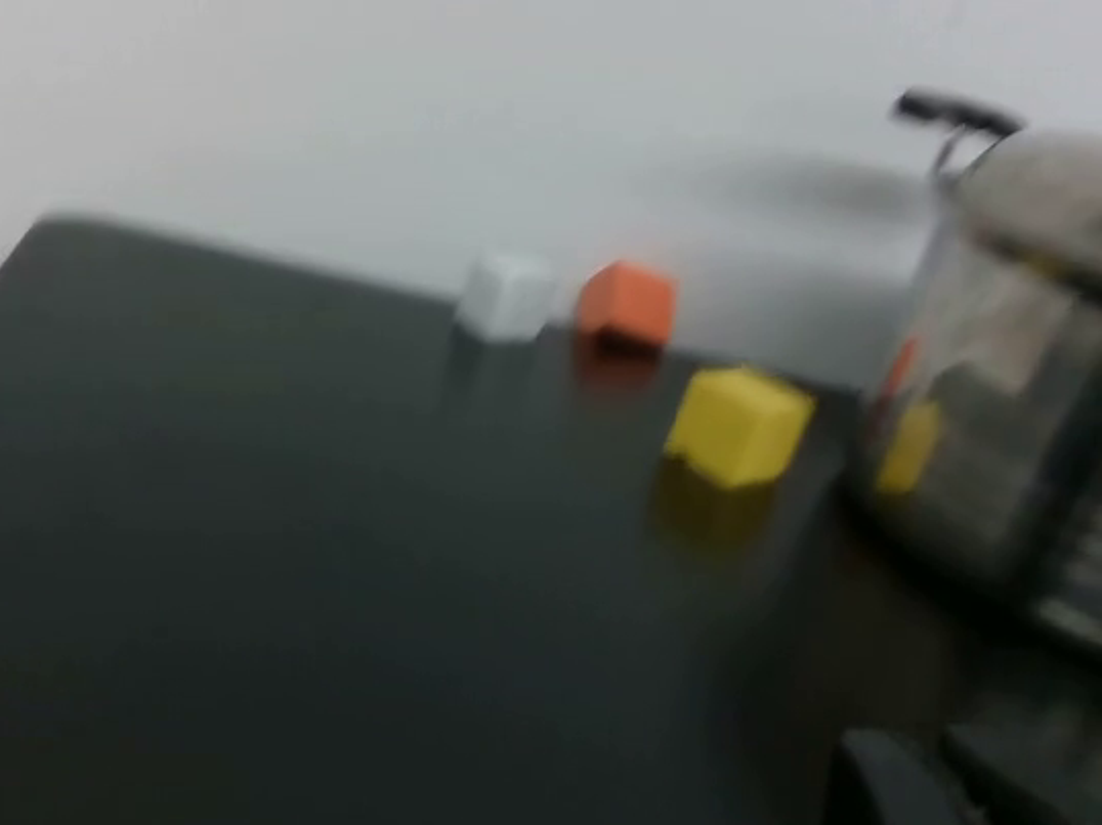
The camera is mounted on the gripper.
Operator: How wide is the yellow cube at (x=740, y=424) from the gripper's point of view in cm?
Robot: approx. 5.0 centimeters
